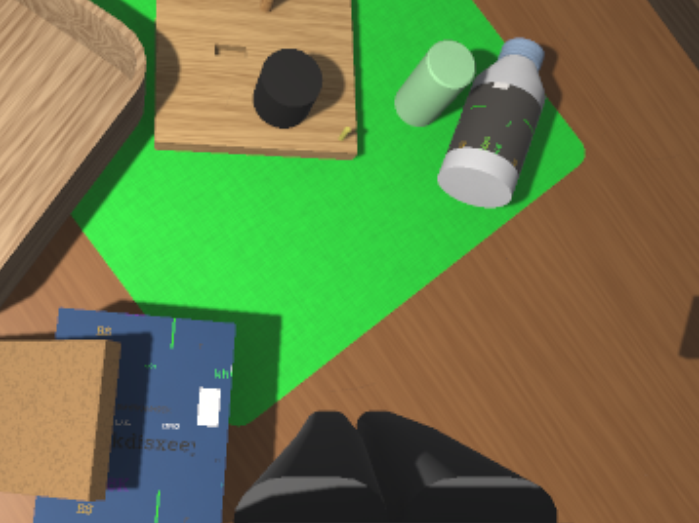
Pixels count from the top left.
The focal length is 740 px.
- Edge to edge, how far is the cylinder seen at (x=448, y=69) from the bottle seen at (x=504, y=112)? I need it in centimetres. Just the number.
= 1.1
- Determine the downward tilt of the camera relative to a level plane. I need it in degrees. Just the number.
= 69
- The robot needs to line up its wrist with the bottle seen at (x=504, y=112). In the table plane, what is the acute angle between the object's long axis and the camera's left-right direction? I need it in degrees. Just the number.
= 69
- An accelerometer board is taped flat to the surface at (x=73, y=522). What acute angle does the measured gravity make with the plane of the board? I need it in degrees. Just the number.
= 90
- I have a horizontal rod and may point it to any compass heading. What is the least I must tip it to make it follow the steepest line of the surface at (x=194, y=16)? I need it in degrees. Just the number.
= 0
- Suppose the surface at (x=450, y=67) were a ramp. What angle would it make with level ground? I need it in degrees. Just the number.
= 0
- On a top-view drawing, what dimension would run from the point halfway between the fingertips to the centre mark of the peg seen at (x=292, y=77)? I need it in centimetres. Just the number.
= 23.5
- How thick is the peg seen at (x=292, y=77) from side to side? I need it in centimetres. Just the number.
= 4.0
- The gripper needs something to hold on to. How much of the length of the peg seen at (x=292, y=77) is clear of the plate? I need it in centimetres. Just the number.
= 3.4
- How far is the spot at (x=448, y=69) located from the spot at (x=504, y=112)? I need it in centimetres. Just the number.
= 5.0
